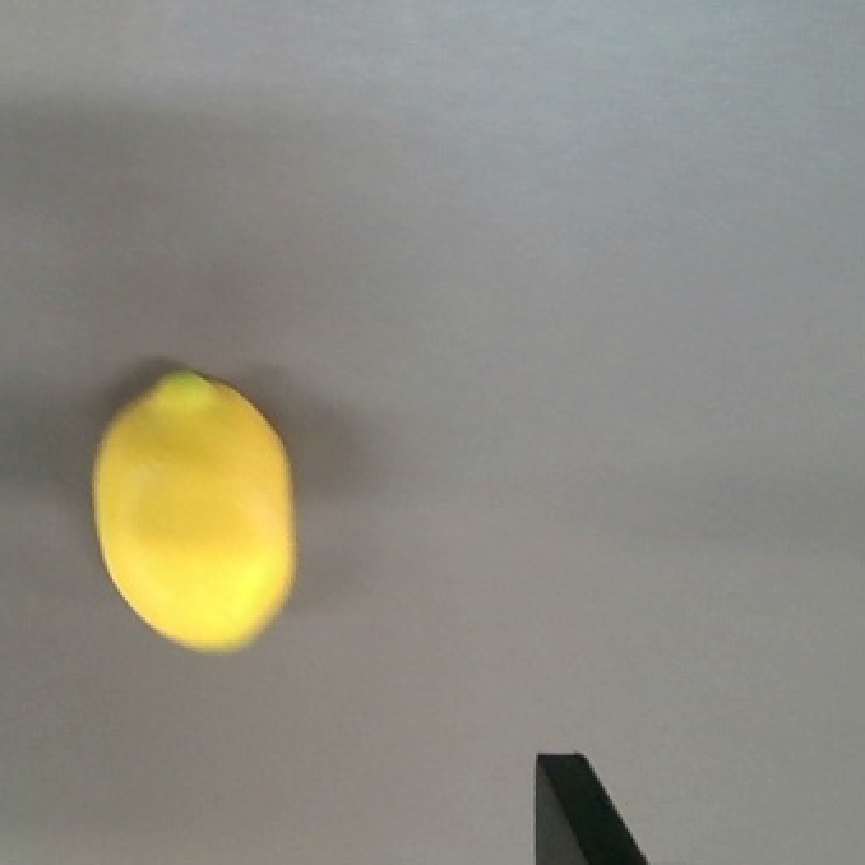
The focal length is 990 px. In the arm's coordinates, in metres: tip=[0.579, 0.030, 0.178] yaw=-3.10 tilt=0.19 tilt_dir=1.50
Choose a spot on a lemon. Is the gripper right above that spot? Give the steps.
Lemon: at (192, 475)
Going straight down, the gripper lands at: (280, 463)
Offset right in the picture ≈ -0.025 m
Offset up in the picture ≈ 0.003 m
Picture right, in the arm's axes = (cos(yaw), sin(yaw)) = (cos(-3.10), sin(-3.10)) = (-0.999, -0.042)
Picture up, in the arm's axes = (-sin(yaw), cos(yaw)) = (0.042, -0.999)
Move = offset right × picture right + offset up × picture up = -0.025 × (-0.999, -0.042) + 0.003 × (0.042, -0.999) = (0.025, -0.002) m
Goal = tip + move = (0.579, 0.030) + (0.025, -0.002) = (0.604, 0.028) m
Distance to move = √(0.025² + (-0.002)²) = 0.025 m
Lined up (within 0.02 m)? 0.025 ≥ 0.02, so no
